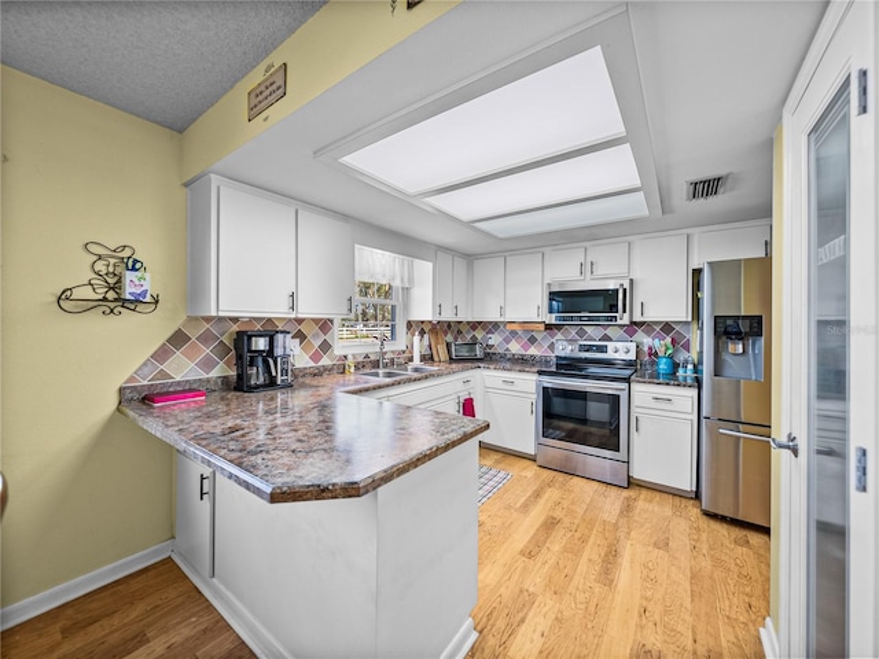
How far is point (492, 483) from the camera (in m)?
2.95
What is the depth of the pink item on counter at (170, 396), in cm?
186.2
